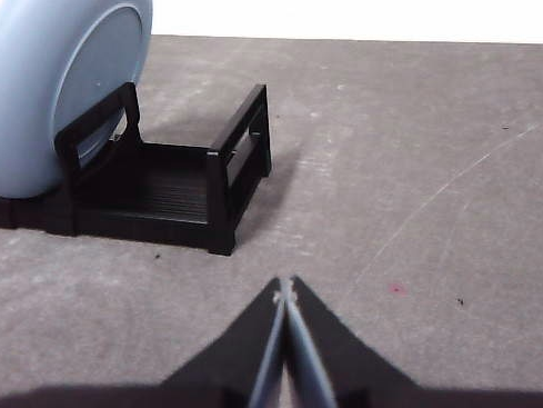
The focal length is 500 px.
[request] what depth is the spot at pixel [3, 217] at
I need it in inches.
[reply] ~14.5 inches
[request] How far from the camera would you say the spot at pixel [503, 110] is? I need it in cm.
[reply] ~50.9 centimetres
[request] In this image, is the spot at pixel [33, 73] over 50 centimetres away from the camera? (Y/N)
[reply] N
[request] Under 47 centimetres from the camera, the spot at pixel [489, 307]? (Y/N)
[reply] Y
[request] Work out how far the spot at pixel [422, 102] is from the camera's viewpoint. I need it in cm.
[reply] ~53.6 centimetres
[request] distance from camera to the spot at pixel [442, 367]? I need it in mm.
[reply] ~257 millimetres
